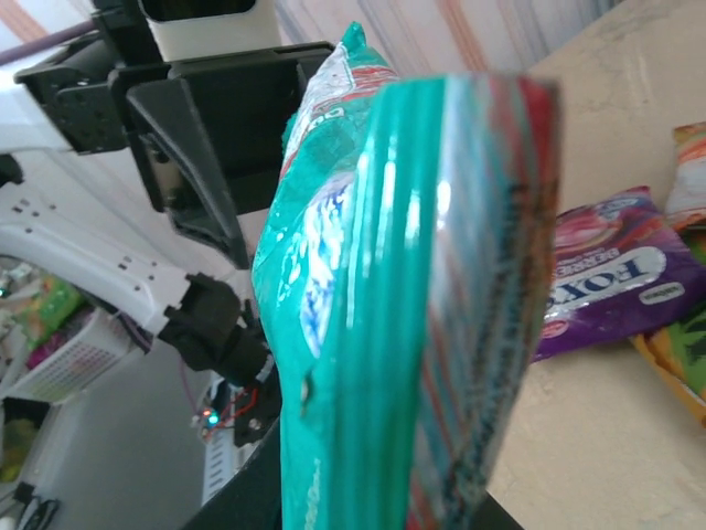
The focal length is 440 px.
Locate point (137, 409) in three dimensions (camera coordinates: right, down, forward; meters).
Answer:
(-0.340, 0.234, 0.689)

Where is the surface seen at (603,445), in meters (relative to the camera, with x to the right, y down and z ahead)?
(0.169, 0.122, 0.286)

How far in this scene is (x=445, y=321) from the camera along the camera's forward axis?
0.163ft

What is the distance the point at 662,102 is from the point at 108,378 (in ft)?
3.211

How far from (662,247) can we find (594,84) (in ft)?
1.213

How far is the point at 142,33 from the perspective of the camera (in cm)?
21.5

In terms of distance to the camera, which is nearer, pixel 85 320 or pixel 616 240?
pixel 616 240

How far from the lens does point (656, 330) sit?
0.292 m

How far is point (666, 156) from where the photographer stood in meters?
0.419

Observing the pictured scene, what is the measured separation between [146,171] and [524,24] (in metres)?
0.745

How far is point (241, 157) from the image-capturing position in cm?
19.5

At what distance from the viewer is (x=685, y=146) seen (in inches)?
15.16

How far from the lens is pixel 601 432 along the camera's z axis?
29.2cm

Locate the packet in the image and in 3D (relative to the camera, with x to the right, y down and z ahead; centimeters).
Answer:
(419, 277), at (0.8, 0.2, 5.0)

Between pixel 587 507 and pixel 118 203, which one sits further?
pixel 118 203

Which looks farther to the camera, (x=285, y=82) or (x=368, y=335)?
(x=285, y=82)

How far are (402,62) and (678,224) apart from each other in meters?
0.521

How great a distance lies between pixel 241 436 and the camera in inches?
19.12
